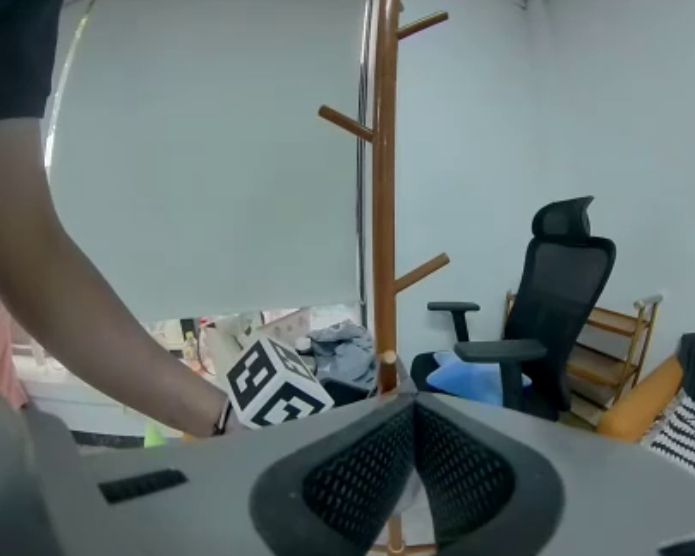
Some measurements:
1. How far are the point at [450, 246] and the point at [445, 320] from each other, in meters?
0.39
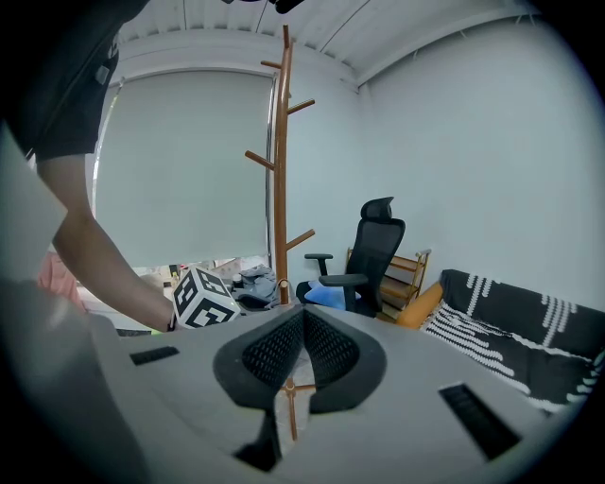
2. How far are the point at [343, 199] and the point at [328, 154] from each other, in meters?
0.48
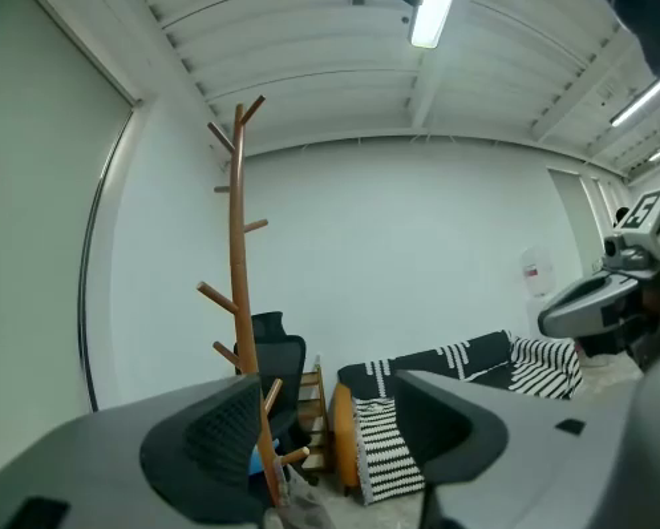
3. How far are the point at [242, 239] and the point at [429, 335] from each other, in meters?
1.67
